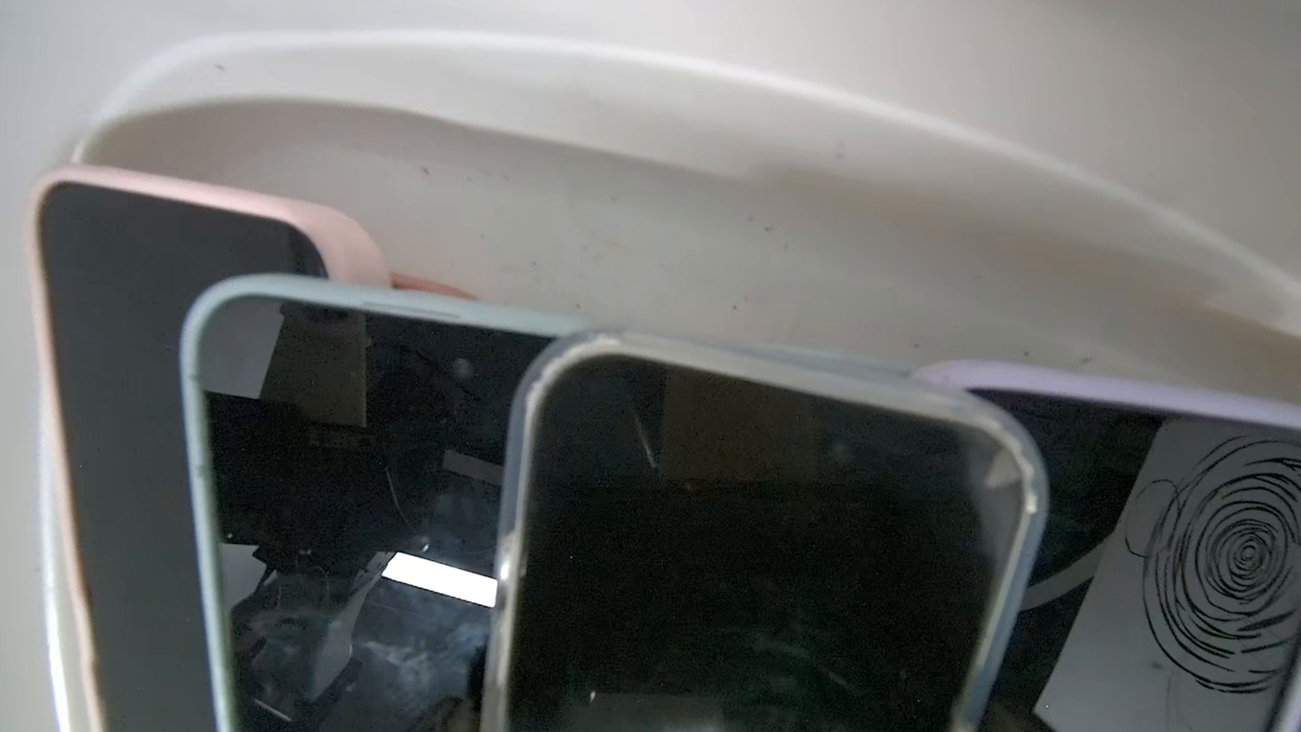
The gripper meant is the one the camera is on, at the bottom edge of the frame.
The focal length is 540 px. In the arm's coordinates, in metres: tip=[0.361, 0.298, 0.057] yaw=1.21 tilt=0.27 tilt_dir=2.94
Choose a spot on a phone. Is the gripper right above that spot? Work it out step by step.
Phone: at (136, 240)
Going straight down, the gripper lands at: (731, 722)
Error right in the picture: about -0.108 m
Error up in the picture: about 0.078 m
Picture right, in the arm's axes = (cos(yaw), sin(yaw)) = (cos(1.21), sin(1.21)) = (0.353, 0.936)
Picture up, in the arm's axes = (-sin(yaw), cos(yaw)) = (-0.936, 0.353)
Move = error right * picture right + error up * picture up = -0.108 * (0.353, 0.936) + 0.078 * (-0.936, 0.353) = (-0.111, -0.074) m
Target = tip + move = (0.361, 0.298) + (-0.111, -0.074) = (0.250, 0.224) m
Length of the move = sqrt((-0.111)^2 + (-0.074)^2) = 0.133 m
Lined up (within 0.02 m)? 0.133 >= 0.02, so no
